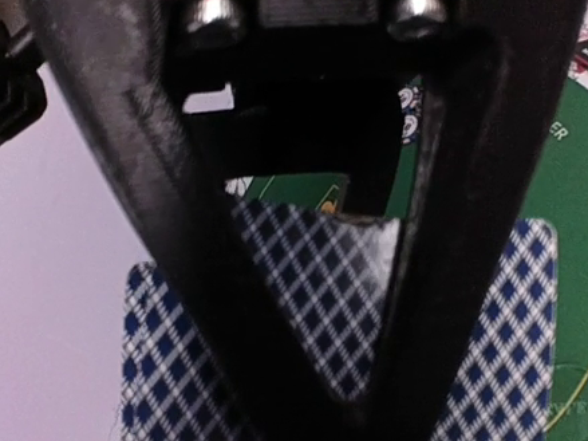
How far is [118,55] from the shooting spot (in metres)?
0.039

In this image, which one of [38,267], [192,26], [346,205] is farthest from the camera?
[38,267]

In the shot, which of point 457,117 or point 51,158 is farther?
point 51,158

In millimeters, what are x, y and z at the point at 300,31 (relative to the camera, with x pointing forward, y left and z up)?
(42, 0, 19)

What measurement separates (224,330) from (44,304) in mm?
597

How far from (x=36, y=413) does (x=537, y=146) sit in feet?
2.191

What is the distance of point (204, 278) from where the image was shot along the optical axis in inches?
1.92

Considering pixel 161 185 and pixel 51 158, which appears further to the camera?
pixel 51 158

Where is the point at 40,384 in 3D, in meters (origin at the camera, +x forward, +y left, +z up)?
(0.531, 0.347, -0.219)

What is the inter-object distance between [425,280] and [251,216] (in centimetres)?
2.5

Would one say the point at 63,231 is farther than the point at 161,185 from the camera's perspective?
Yes

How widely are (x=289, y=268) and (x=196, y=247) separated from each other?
1.7 cm

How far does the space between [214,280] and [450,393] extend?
3.6 centimetres

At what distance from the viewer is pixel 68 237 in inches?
22.29

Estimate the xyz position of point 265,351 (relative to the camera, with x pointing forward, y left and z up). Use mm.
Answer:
(52, 3, -15)

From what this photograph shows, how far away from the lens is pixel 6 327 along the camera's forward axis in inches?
19.75

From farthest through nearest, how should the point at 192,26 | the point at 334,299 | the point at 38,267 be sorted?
the point at 38,267
the point at 334,299
the point at 192,26

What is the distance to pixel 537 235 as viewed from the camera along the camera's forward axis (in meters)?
0.058

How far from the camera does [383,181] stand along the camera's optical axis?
122 mm

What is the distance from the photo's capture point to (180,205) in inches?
1.81

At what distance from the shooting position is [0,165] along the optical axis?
1.629 ft

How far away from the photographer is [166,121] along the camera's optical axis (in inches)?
1.69
